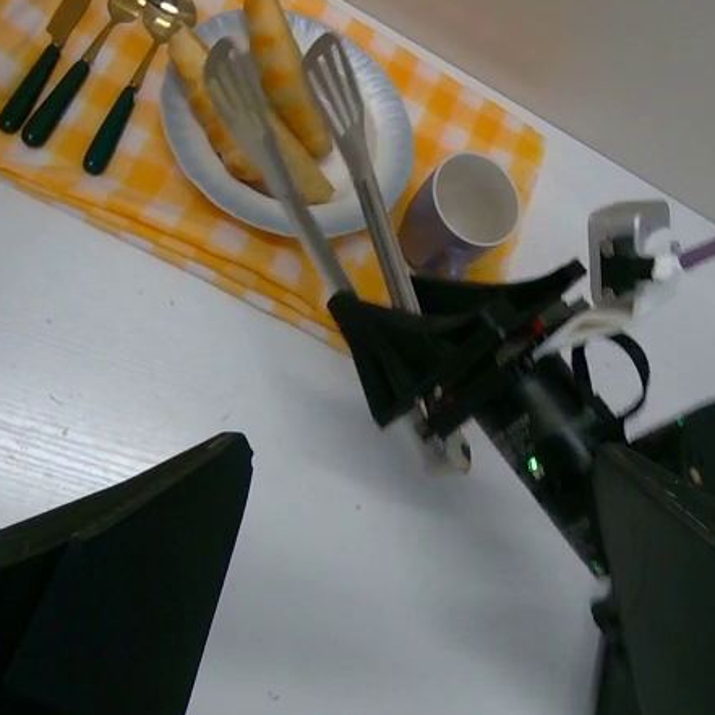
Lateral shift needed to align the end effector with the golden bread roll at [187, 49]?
0.181 m left

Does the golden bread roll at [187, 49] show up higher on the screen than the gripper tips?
yes

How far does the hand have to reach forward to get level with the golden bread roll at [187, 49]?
0.385 m

